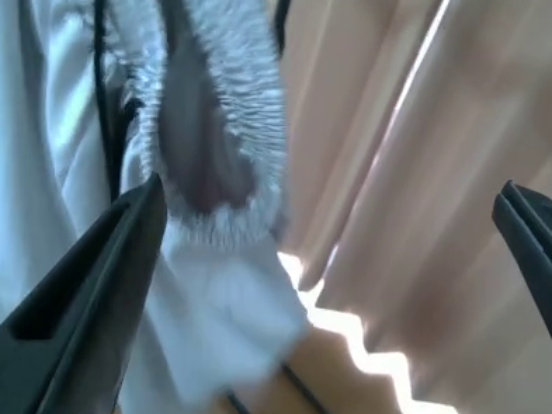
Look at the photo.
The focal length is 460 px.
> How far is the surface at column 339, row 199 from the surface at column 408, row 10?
45.7 cm
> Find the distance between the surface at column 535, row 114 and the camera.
68.0 cm
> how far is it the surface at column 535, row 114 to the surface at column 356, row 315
72.8 cm
